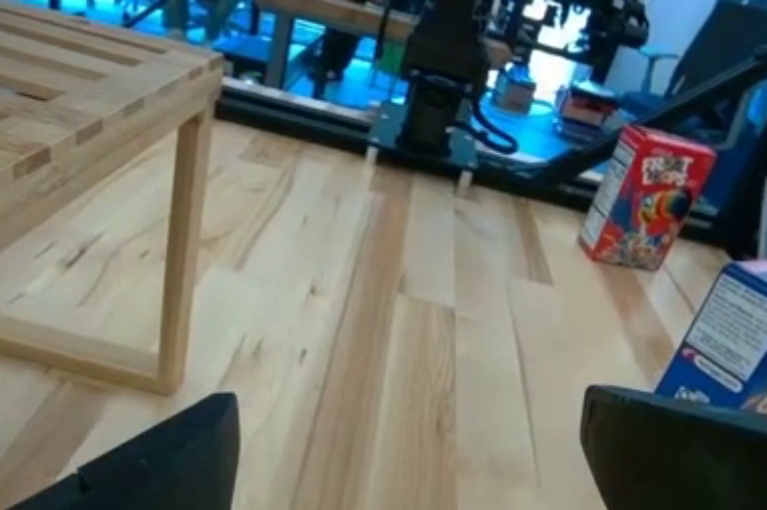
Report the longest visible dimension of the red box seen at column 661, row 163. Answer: Roughly 12.7 centimeters at its longest.
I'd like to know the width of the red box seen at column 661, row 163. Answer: Approximately 8.6 centimeters.
